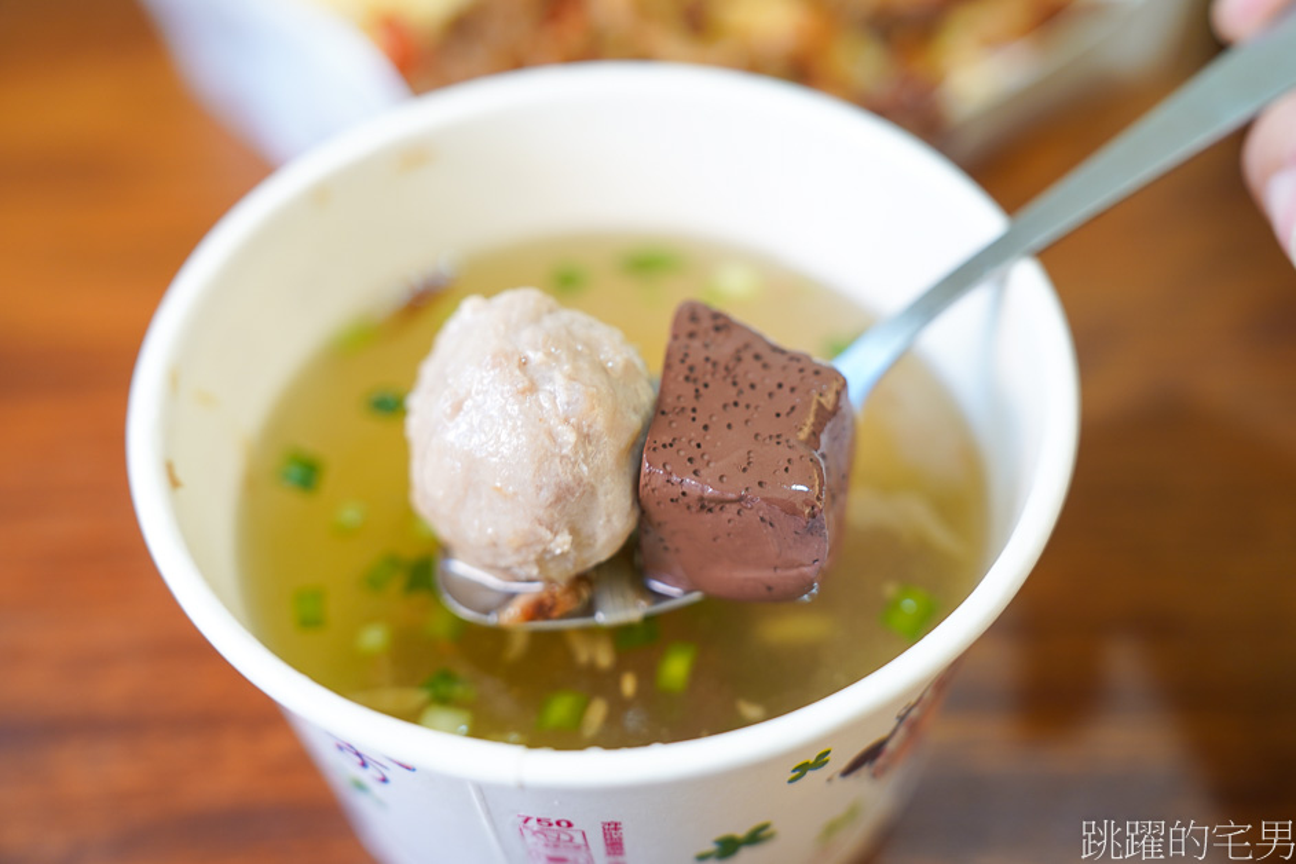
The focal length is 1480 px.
Edge to edge, how wide is the meatball at pixel (527, 436) (cm)? Roughly is fine.
=> 3
